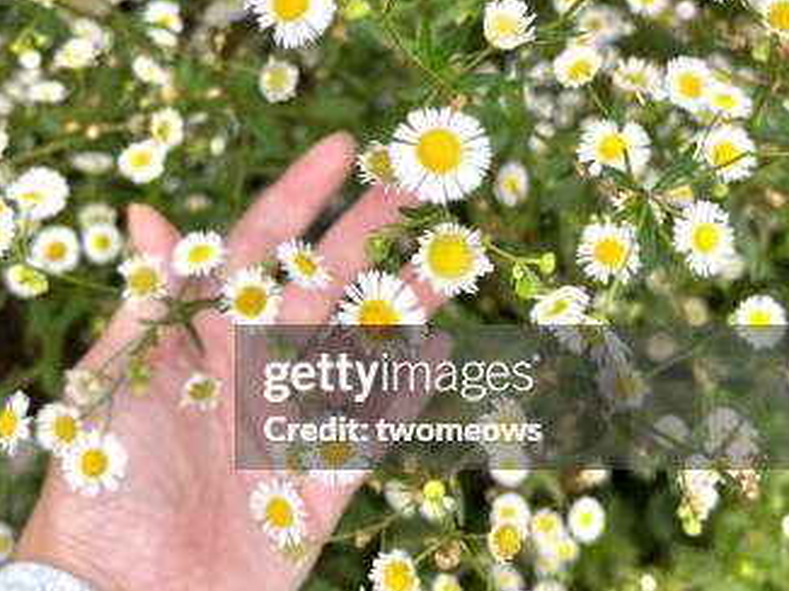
narrower than 1.1 centimeters, the white flower at 439,153?
no

Quick one: depth of the white flower at 439,153?
46.5 centimeters

